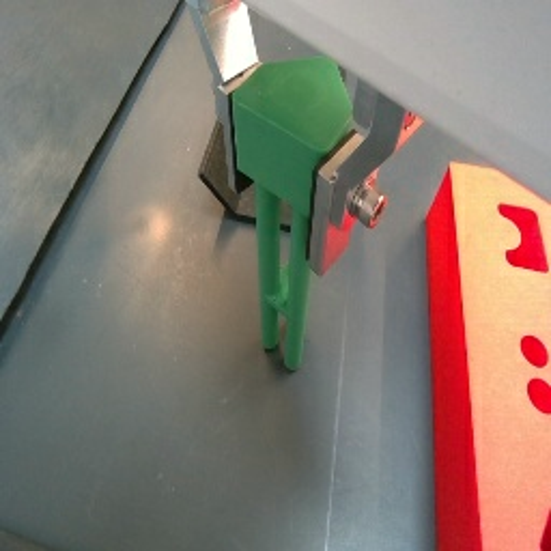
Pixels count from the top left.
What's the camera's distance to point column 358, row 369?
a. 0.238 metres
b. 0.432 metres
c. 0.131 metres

a

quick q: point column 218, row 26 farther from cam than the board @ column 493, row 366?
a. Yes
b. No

b

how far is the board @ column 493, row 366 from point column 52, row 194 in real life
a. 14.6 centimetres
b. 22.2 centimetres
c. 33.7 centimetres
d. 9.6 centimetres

c

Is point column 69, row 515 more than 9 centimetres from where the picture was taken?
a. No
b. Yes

b

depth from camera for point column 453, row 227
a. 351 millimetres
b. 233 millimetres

b

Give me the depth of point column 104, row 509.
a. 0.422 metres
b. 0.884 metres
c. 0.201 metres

c

